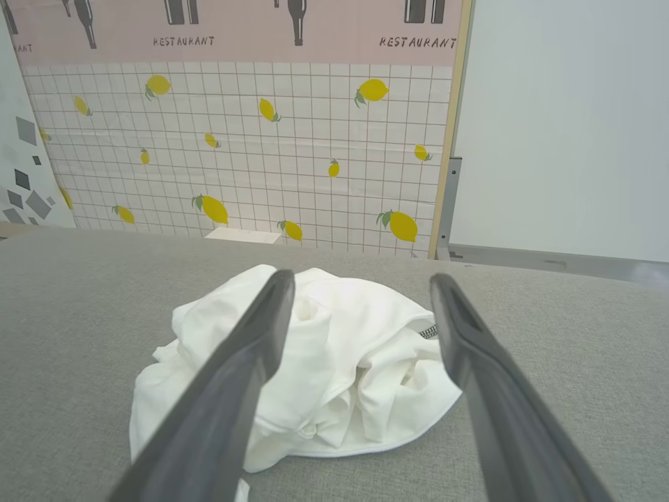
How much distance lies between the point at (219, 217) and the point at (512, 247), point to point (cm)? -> 94.3 cm
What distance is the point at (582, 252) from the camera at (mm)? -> 1053 mm
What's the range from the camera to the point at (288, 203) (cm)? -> 102.2 cm
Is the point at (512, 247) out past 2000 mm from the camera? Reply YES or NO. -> NO
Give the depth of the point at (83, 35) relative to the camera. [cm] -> 92.9 cm
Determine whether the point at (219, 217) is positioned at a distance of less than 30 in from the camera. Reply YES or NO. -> NO
